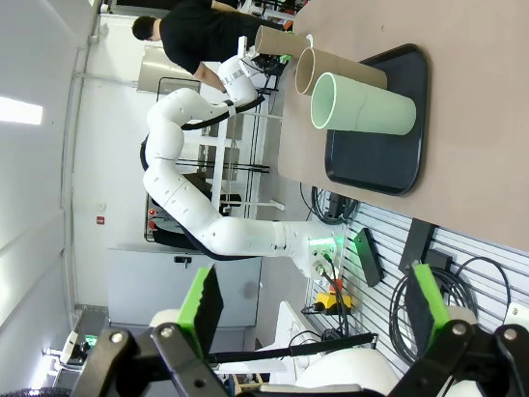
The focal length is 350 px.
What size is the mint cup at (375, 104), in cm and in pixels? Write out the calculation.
Real size ≈ 17.1 cm
Endpoints: (312, 100), (415, 107)
Size in pixels = √((415 - 312)² + (107 - 100)²) = 103 px
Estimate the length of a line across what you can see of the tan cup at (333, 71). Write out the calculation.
Real size ≈ 16.1 cm
Endpoints: (296, 71), (381, 71)
Size in pixels = 381 - 296 = 85 px
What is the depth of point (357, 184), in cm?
68.1
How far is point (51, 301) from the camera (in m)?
3.19
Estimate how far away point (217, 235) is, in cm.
92.0
